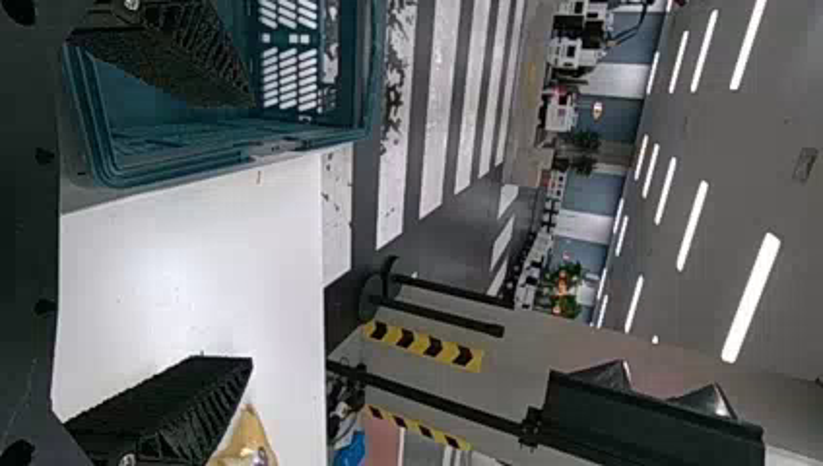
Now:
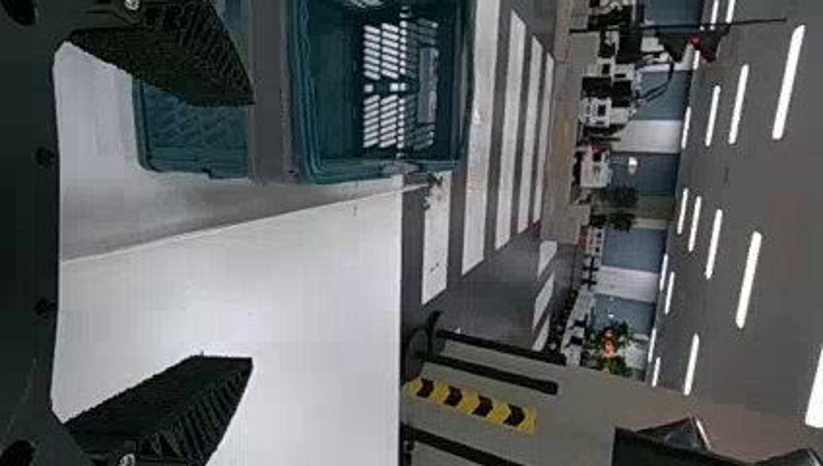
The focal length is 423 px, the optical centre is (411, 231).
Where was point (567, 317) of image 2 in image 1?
[525, 258]
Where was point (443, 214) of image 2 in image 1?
[400, 158]
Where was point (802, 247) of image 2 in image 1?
[741, 198]
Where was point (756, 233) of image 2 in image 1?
[703, 183]
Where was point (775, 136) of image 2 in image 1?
[732, 88]
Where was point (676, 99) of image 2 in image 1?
[646, 43]
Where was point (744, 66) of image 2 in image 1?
[713, 13]
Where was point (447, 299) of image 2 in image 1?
[403, 244]
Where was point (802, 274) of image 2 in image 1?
[738, 223]
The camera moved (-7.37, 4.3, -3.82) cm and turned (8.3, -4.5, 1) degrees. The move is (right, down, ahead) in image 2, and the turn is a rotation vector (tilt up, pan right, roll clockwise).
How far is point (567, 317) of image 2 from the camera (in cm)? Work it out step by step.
In image 1: (525, 258)
Lens distortion: small
Corrected for the turn = (525, 258) rotated by (-8.3, 4.5, -1) degrees = (565, 320)
Shift in y = 320 − 317 = 3 px, too small to triangulate
Estimated depth ≈ 1026.0 cm
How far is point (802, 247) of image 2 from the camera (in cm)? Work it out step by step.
In image 1: (741, 198)
Lens distortion: small
Corrected for the turn = (741, 198) rotated by (-8.3, 4.5, -1) degrees = (797, 253)
Shift in y = 253 − 247 = 6 px, too small to triangulate
Estimated depth ≈ 398.8 cm
